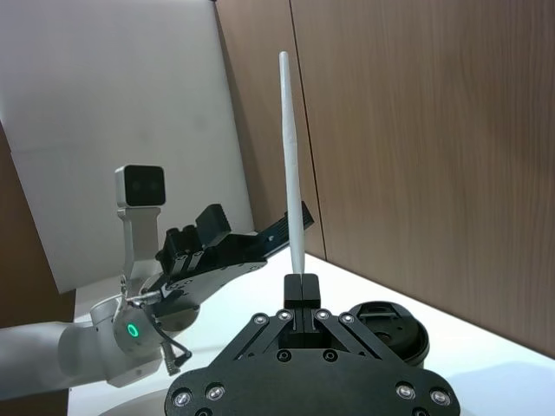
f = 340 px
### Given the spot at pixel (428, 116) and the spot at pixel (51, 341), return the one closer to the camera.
spot at pixel (51, 341)

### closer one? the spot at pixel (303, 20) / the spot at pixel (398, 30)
spot at pixel (398, 30)

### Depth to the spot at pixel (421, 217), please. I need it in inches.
19.6

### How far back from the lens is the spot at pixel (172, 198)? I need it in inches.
36.3

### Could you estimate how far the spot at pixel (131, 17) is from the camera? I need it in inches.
31.5

